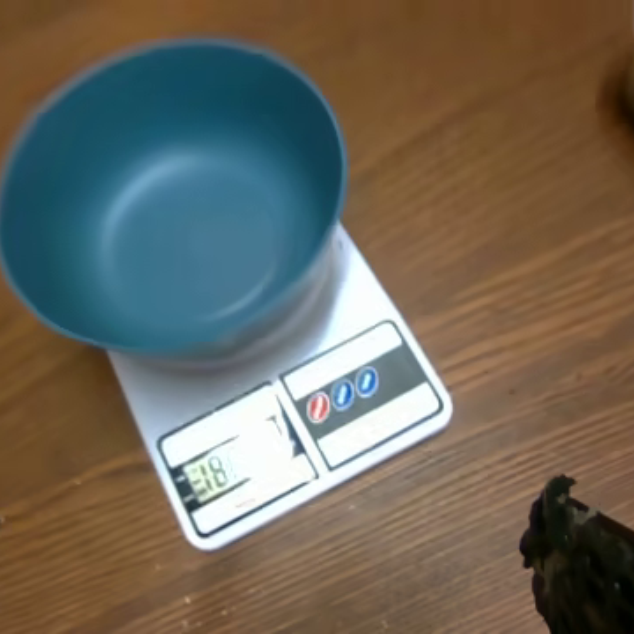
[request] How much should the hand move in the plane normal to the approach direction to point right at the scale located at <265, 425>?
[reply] right: 0.1 cm, then down: 10.8 cm
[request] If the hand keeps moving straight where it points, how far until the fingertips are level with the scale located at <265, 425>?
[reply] 17.1 cm
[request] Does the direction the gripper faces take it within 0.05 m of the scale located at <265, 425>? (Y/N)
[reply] N
